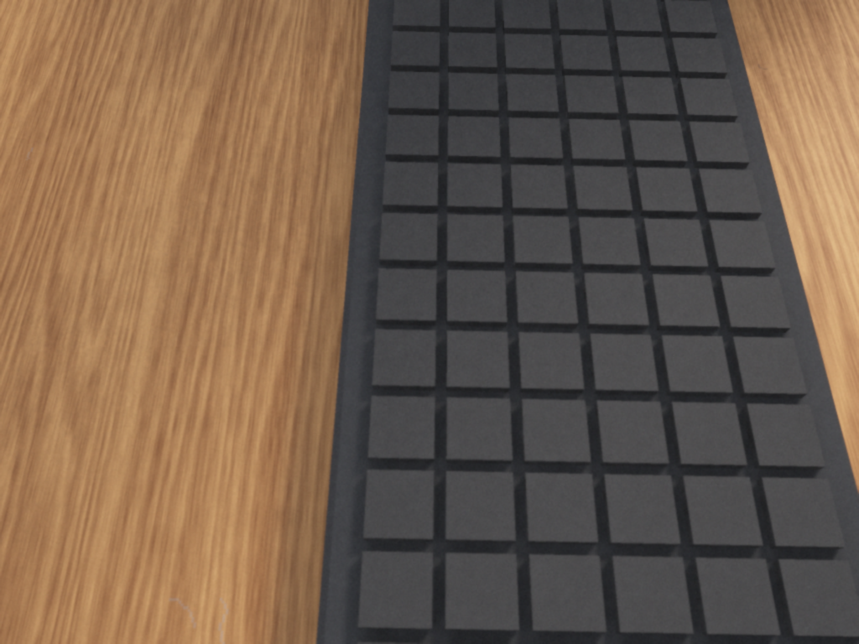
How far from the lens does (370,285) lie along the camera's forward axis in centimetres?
20.1

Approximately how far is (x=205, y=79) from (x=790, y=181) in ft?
0.668

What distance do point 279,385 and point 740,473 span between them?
0.401 feet

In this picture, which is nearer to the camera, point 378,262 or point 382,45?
point 378,262

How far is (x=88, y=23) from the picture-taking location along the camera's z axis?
26.9 centimetres

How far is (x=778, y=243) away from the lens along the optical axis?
210mm

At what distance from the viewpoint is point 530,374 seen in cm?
18.6

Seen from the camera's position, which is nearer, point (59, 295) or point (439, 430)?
point (439, 430)

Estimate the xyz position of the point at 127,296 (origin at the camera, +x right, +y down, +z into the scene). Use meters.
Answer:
(-0.090, -0.008, 0.214)

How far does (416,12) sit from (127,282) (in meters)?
0.133

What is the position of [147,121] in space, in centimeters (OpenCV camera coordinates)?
(-9.6, -6.9, 24.7)

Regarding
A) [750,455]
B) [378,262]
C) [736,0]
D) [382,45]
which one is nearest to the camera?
[750,455]

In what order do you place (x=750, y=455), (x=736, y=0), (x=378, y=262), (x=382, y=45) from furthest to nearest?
(x=736, y=0), (x=382, y=45), (x=378, y=262), (x=750, y=455)

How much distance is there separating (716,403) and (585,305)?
0.042 m

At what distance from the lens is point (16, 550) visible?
180 mm

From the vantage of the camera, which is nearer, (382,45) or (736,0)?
(382,45)

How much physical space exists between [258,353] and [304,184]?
0.202 feet

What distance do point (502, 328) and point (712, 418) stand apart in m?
0.058

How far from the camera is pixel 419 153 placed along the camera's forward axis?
0.220 m

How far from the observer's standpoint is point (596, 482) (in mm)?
176

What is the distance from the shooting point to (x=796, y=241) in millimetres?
227

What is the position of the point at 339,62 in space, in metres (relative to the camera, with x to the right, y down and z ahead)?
(-0.033, -0.094, 0.261)

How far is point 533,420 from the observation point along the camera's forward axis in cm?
18.0
